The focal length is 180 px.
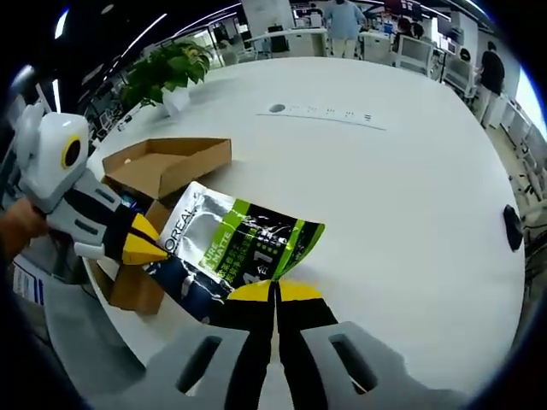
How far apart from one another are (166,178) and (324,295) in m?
0.22

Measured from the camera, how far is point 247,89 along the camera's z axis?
515 millimetres

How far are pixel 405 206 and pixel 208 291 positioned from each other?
0.851 ft

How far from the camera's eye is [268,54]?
3256 mm

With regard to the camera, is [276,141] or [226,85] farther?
[226,85]

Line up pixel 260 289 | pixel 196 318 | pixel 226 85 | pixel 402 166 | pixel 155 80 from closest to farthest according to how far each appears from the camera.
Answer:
pixel 260 289 < pixel 196 318 < pixel 402 166 < pixel 155 80 < pixel 226 85

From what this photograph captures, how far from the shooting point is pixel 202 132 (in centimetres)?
40.9

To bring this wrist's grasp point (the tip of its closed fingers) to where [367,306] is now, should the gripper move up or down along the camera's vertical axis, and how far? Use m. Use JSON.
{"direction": "down", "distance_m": 0.060}

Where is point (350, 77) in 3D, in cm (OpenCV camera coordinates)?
(25.3, -41.3, 45.5)

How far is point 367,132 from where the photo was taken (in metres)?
0.29

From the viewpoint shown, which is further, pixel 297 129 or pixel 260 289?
pixel 297 129

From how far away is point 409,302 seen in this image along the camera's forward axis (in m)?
0.14

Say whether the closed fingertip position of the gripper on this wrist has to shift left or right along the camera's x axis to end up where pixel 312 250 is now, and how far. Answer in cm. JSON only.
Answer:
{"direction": "right", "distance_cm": 3.3}

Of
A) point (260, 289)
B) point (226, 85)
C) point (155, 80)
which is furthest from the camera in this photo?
point (226, 85)

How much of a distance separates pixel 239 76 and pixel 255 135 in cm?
51.0

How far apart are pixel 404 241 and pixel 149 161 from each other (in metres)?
0.49

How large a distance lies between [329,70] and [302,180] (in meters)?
0.54

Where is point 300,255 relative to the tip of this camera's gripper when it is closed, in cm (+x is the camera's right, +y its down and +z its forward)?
(0.9, -1.3, 0.8)

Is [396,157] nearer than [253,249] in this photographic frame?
No

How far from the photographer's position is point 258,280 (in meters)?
0.14

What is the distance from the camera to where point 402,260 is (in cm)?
17.0

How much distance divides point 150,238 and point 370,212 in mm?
257

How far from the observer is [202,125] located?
43.6 cm

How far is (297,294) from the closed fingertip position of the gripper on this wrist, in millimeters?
46

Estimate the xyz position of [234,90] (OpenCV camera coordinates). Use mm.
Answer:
(-139, -384, 531)

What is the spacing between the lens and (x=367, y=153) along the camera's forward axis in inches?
10.53

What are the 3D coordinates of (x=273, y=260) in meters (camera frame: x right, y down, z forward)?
(-0.001, 0.048, 0.139)
